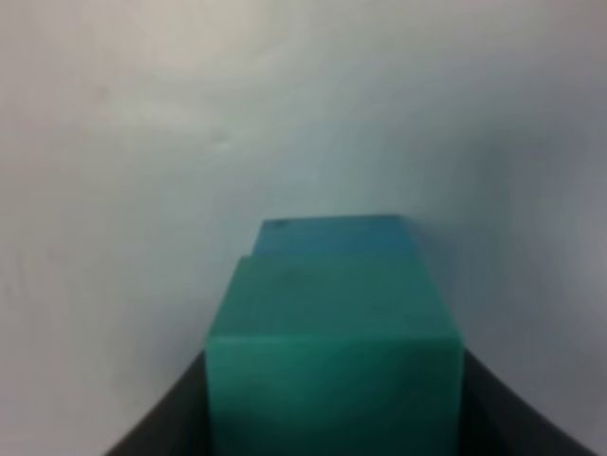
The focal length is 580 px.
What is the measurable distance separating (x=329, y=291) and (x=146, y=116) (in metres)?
0.082

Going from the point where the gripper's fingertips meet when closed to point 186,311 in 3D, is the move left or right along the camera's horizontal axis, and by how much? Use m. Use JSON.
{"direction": "left", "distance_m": 0.040}

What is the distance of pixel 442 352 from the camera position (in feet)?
0.338

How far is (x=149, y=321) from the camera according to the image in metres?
0.181

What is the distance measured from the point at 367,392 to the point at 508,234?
0.090 m

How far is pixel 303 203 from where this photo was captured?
17.5 centimetres

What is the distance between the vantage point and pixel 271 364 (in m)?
0.104

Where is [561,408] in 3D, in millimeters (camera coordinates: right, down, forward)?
(40, 28, 90)

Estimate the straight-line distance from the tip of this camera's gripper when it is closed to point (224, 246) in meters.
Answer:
0.068

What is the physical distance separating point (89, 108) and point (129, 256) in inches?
1.77

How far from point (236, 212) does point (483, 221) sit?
74 mm

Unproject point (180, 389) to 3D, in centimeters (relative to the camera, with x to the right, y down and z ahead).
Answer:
(-2.4, 3.1, 11.1)

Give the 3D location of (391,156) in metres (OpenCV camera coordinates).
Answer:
(0.025, -0.021, 0.171)

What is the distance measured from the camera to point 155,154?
17.0cm

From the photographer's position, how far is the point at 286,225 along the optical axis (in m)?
0.172

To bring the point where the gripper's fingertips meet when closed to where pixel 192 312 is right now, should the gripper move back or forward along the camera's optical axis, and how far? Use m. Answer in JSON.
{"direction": "forward", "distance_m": 0.060}

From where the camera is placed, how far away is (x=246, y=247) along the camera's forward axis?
0.585ft

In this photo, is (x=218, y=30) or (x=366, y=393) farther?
(x=218, y=30)

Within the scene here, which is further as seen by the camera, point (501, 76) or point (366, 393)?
point (501, 76)

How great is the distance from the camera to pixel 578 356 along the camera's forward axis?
0.186 meters

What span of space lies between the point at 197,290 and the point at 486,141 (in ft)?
0.320

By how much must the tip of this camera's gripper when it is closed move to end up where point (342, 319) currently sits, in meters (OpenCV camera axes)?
(0.005, -0.013, -0.011)

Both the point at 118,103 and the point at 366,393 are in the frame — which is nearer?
the point at 366,393

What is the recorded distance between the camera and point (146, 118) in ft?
0.549

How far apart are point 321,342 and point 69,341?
0.366 ft
